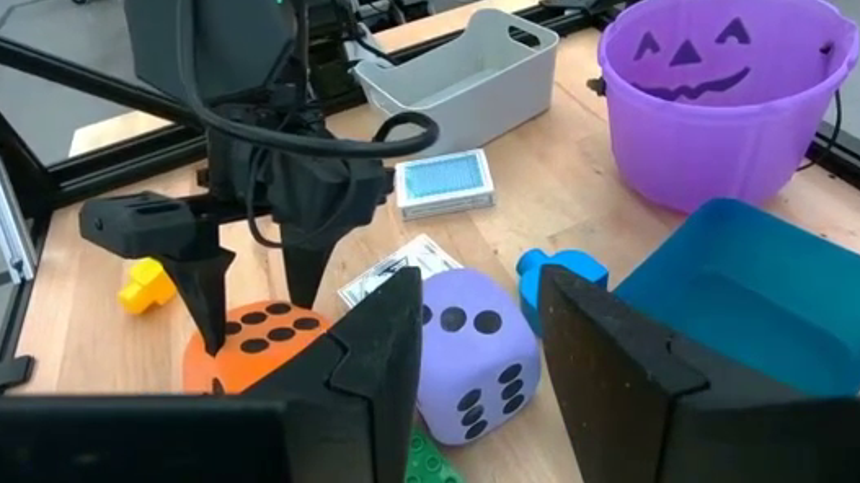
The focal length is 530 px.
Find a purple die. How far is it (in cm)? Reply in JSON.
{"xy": [480, 354], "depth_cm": 29.9}
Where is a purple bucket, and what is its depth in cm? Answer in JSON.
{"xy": [727, 56], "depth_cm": 48.2}
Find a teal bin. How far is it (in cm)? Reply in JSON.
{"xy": [780, 299], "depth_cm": 37.4}
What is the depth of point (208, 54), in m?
0.212
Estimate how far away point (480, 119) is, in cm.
53.8
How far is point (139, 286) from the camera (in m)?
0.455
